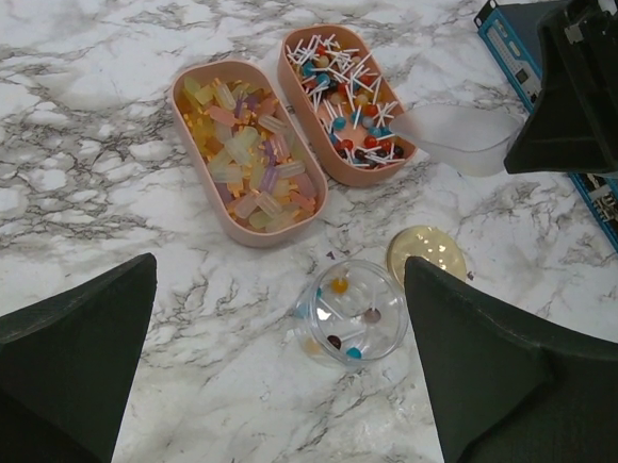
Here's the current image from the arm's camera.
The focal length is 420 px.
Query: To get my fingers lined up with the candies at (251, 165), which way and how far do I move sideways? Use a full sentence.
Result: To be in line with the candies at (251, 165), the fingertips should slide 0.04 m left.
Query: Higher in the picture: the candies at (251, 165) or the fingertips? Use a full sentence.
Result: In the picture, the candies at (251, 165) appears higher than the fingertips.
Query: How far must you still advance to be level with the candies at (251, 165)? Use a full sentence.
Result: Depth-wise, along the approach, the candies at (251, 165) lies in front of the fingers by 0.21 m.
